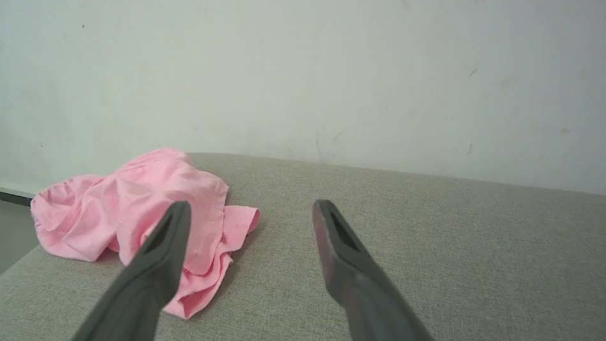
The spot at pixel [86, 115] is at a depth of 71 cm.
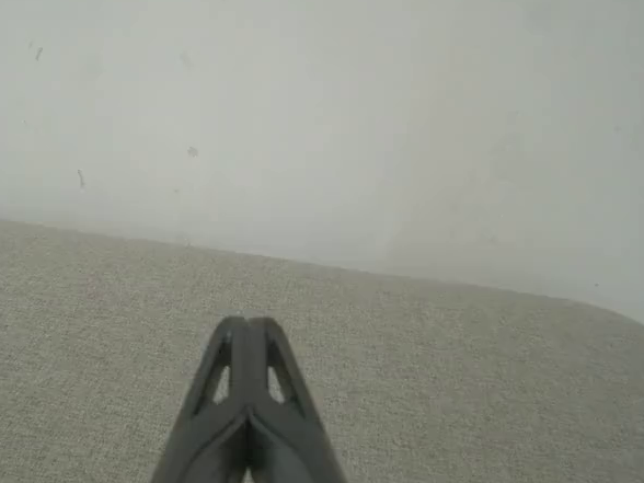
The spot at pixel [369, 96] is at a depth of 51 cm.
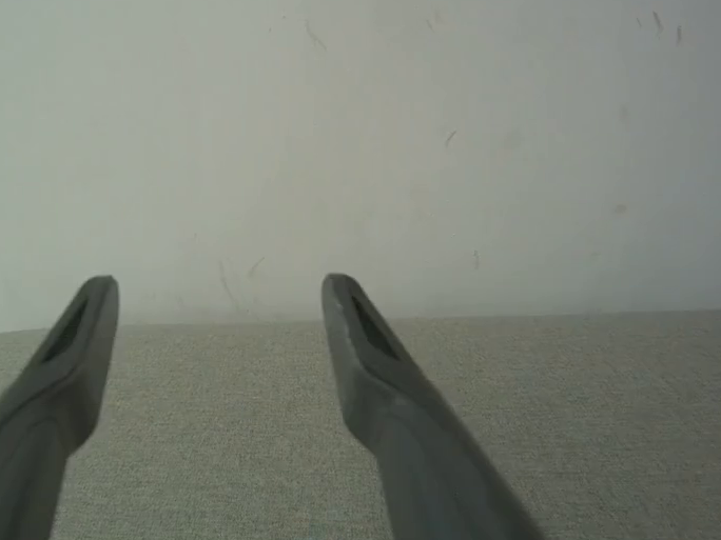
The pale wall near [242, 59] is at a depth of 45 cm.
